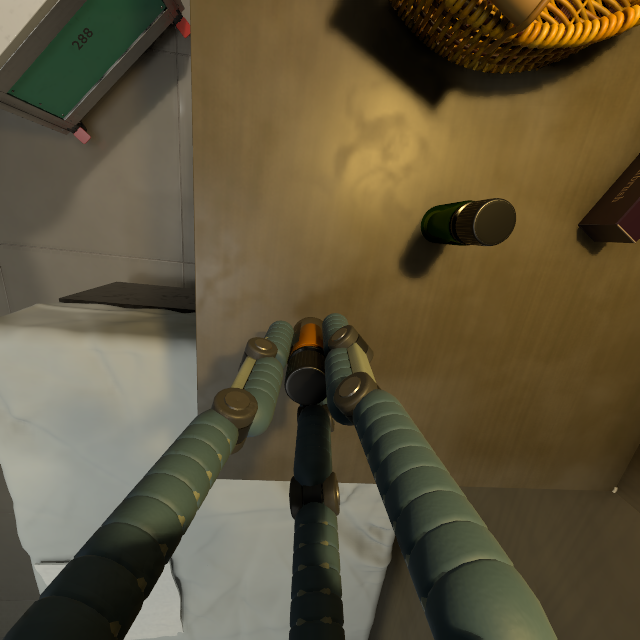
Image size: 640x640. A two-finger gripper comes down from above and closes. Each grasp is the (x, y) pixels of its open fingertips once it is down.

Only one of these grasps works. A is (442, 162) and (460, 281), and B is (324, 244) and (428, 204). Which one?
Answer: A

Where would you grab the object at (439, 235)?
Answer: [[455, 262], [464, 180]]

